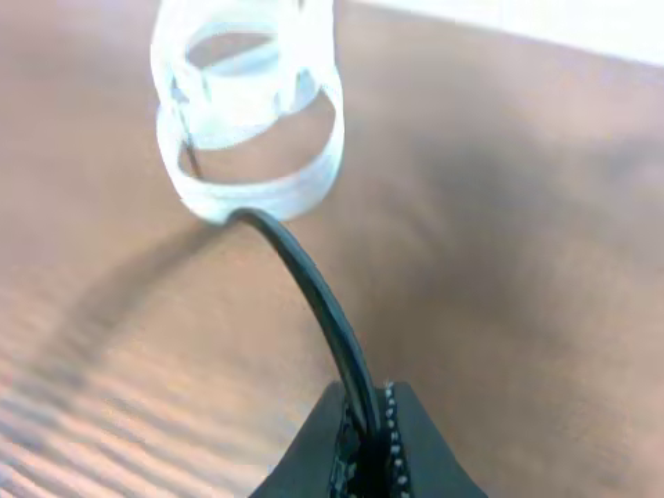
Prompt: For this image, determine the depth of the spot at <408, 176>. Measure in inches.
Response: 9.3 inches

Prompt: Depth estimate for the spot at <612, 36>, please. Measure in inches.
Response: 10.2 inches

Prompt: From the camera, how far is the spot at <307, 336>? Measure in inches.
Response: 8.2 inches

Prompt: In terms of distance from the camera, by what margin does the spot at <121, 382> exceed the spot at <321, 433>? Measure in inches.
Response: 5.4 inches

